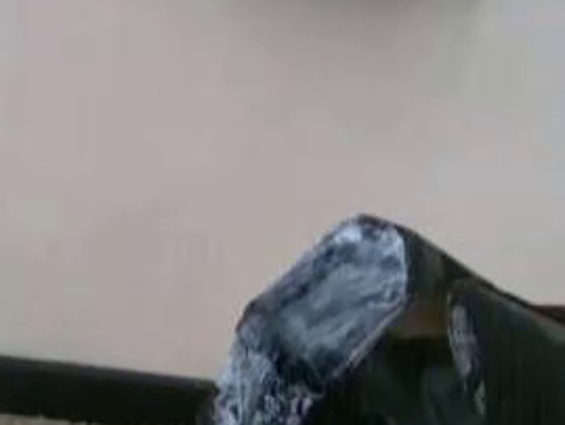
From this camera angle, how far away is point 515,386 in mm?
115

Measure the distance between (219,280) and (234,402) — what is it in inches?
10.94

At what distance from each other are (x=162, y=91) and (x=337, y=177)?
0.169m

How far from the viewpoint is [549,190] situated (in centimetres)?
69.9

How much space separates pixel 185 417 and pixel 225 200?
182 mm

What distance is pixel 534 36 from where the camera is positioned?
63.6 cm

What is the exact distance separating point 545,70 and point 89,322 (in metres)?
0.426

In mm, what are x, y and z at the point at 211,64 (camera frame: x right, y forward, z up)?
(-58, 556, 88)

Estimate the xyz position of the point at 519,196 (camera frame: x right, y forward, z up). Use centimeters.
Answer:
(21.0, 69.3, 0.8)

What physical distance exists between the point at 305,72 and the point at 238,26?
0.217 feet

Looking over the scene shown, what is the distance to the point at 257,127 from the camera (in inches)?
23.18

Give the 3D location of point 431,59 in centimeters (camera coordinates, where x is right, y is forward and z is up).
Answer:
(11.7, 61.6, 9.2)

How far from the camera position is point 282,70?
577mm

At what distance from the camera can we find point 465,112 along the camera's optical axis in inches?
25.32

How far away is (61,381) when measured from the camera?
0.615 m

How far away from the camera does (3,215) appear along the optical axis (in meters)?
0.542

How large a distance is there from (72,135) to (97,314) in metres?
0.135

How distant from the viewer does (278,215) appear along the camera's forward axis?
2.052ft
